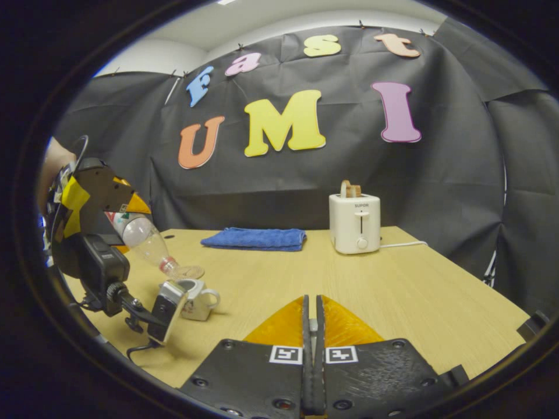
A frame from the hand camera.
range delta the spot at pixel column 320, row 112 minus the coaster at column 189, row 272: 0.266 m
distance from camera to the teapot at column 196, row 298: 0.227 m
the spot at pixel column 254, row 227 camera distance: 0.861 m
camera-to-spot at pixel column 370, row 191 distance: 0.666 m
